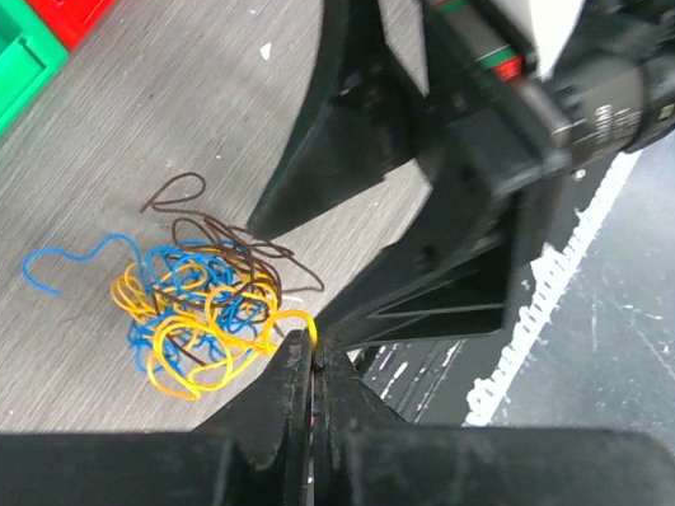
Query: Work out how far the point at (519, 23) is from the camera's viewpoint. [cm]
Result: 13 cm
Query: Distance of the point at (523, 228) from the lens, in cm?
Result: 14 cm
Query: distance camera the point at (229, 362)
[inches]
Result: 15 in
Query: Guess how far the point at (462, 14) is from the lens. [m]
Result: 0.14 m
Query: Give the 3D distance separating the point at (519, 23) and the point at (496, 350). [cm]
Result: 38 cm
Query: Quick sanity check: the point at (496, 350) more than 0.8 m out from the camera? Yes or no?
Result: no
